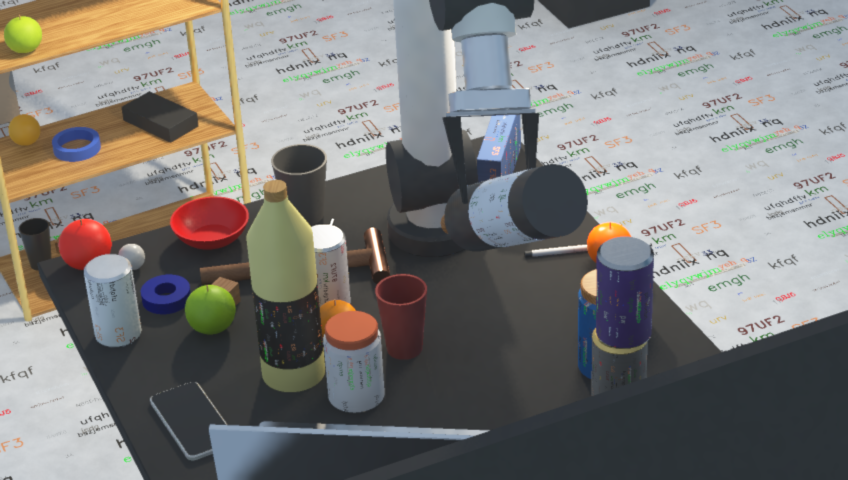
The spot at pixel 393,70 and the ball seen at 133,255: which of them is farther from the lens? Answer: spot at pixel 393,70
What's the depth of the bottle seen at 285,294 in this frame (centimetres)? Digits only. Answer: 260
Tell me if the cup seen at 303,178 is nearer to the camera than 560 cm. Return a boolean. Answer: true
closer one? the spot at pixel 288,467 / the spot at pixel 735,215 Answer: spot at pixel 288,467
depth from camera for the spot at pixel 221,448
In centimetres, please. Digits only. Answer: 234
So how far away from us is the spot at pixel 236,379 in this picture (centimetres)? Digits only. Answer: 272
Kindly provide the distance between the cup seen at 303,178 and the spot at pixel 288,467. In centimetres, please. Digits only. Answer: 70
